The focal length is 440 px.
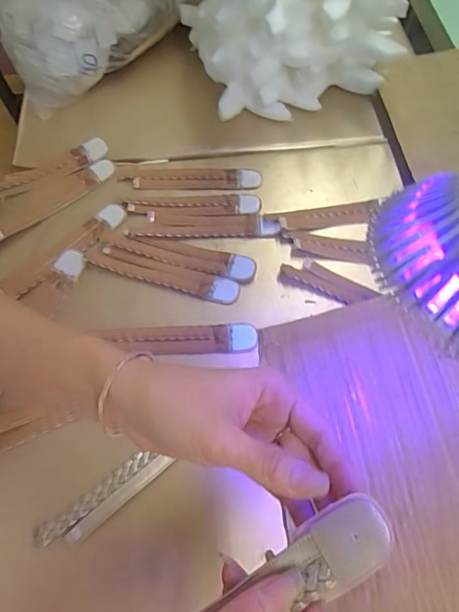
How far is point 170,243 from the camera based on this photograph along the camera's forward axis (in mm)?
452

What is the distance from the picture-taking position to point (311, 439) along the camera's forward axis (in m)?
0.26

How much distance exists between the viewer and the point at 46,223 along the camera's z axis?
467mm

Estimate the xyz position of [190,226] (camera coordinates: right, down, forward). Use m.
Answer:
(-0.039, -0.084, 0.458)

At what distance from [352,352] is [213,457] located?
0.19 metres

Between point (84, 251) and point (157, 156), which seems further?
point (157, 156)

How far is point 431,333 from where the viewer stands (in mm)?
357

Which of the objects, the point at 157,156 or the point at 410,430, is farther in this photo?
the point at 157,156

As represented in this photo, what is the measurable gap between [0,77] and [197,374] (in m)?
1.33

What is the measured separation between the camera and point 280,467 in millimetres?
232

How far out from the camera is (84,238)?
0.46 metres

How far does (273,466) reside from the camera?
232 mm

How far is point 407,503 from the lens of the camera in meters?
0.34

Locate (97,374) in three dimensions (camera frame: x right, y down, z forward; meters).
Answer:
(-0.078, 0.039, 0.285)

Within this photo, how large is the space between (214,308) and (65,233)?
0.565 ft

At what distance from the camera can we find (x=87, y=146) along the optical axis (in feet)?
1.60

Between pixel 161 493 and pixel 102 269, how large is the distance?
0.682 ft

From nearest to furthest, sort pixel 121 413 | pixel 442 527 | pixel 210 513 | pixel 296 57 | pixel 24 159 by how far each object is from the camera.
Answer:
1. pixel 121 413
2. pixel 442 527
3. pixel 210 513
4. pixel 296 57
5. pixel 24 159

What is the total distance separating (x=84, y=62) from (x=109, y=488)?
1.453 feet

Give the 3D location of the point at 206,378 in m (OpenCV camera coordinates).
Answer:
(-0.012, 0.040, 0.261)

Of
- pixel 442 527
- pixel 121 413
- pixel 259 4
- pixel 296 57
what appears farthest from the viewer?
pixel 296 57

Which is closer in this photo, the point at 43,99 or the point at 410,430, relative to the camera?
the point at 410,430

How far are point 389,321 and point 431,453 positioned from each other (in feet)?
0.34
